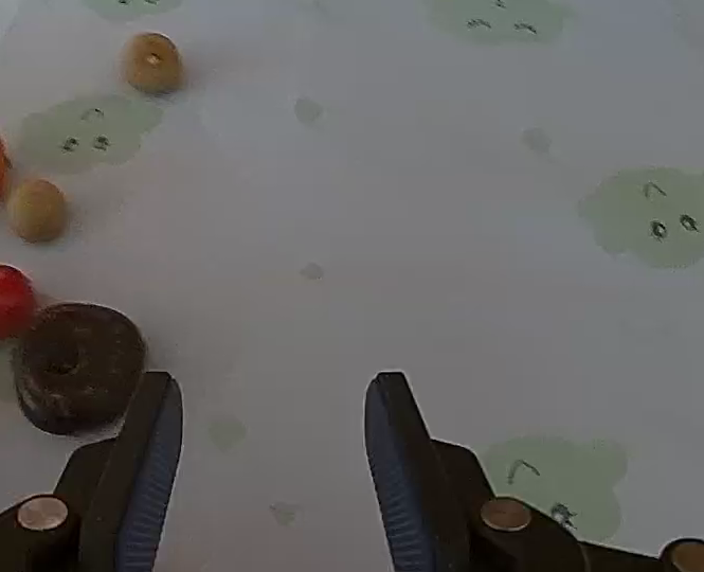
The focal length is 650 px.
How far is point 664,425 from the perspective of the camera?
0.190m

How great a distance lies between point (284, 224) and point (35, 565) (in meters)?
0.174

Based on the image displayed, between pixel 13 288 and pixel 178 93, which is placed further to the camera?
pixel 178 93

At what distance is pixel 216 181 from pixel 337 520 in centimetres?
13.1

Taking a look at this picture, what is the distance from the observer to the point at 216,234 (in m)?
0.229

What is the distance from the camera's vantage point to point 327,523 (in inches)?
7.23

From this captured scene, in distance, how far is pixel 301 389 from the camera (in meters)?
0.203

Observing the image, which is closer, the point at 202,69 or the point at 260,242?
the point at 260,242

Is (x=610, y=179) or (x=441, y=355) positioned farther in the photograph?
(x=610, y=179)

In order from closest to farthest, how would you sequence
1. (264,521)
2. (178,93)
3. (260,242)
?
(264,521)
(260,242)
(178,93)

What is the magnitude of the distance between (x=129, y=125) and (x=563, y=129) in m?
0.177

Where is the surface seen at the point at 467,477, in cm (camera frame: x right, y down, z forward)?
(1.8, 2.9, 9.5)

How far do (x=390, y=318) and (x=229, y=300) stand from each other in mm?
54

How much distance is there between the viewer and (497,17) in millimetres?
271

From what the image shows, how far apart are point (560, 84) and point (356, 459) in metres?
0.170

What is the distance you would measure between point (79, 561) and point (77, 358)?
12.8 cm

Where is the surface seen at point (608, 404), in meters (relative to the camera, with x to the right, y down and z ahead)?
(0.082, 0.039, 0.195)

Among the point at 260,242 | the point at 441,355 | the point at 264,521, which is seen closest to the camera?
the point at 264,521

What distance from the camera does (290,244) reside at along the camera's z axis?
0.226 m

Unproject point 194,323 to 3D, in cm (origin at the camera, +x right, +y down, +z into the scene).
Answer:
(-5.3, 1.3, 21.4)

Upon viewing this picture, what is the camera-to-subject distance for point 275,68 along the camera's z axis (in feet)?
0.863

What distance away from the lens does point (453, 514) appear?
0.086 metres

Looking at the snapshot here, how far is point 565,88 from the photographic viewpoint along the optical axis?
251 mm
